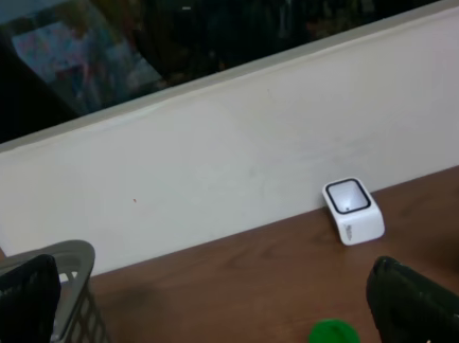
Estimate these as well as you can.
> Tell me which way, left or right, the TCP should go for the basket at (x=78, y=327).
left
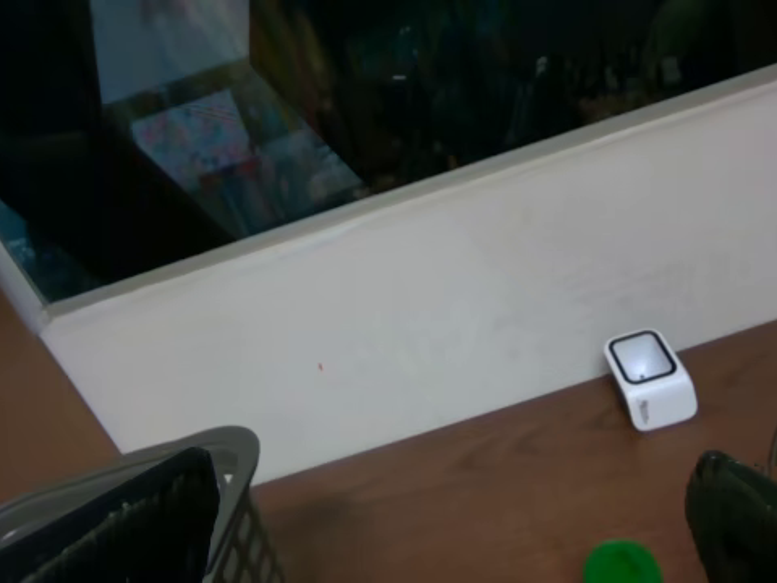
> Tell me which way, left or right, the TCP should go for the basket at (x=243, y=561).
left
